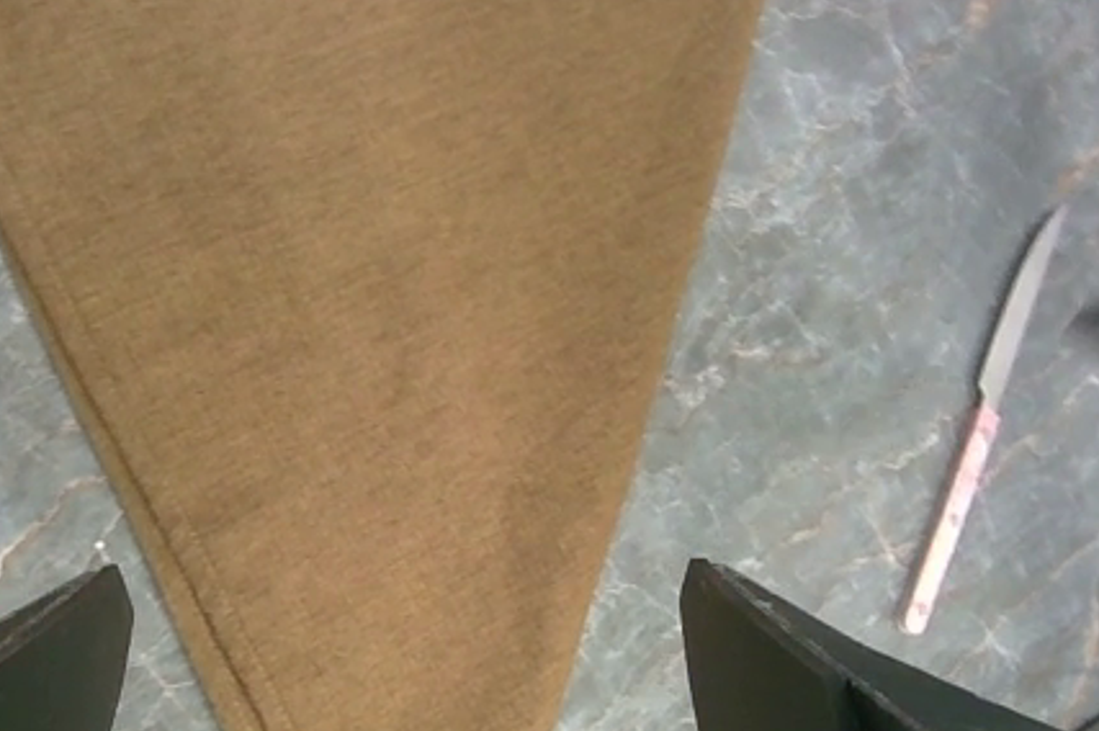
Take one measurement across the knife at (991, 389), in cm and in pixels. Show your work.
Real size ≈ 22.3 cm
Edges: (914, 631), (1047, 217)
Size in pixels = sqrt((1047 - 914)^2 + (631 - 217)^2) = 435 px
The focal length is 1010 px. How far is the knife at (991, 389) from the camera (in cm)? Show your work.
Depth = focal length * real size / size in pixels = 1010 * 22.3 / 435 = 51.8 cm
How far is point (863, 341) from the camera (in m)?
0.462
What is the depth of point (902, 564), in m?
0.475
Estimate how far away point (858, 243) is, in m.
0.459
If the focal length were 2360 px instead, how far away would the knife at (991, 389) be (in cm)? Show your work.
Depth = focal length * real size / size in pixels = 2360 * 22.3 / 435 = 121.0 cm
